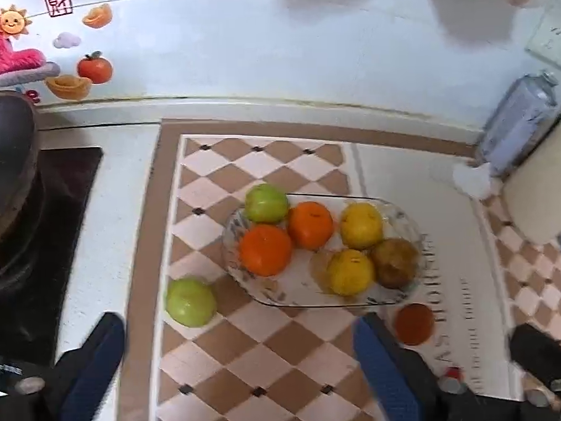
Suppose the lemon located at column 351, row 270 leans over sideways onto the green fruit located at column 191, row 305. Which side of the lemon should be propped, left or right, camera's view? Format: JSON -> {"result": "left"}
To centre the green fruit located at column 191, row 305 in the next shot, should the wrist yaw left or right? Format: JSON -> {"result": "left"}
